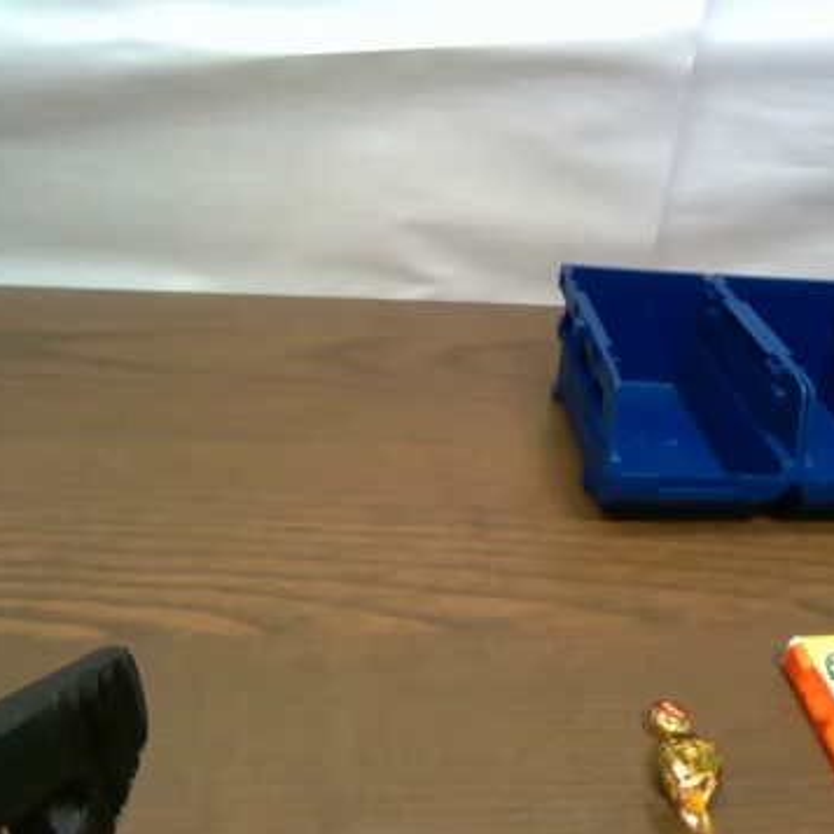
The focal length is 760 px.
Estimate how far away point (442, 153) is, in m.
0.553
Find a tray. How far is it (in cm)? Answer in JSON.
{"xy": [683, 445], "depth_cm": 45.7}
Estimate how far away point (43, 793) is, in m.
0.083
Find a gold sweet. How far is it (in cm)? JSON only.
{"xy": [683, 760], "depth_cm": 26.1}
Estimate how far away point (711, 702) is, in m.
0.301
